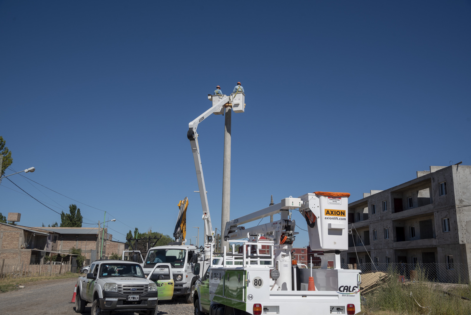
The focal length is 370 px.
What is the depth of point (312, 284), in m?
8.27
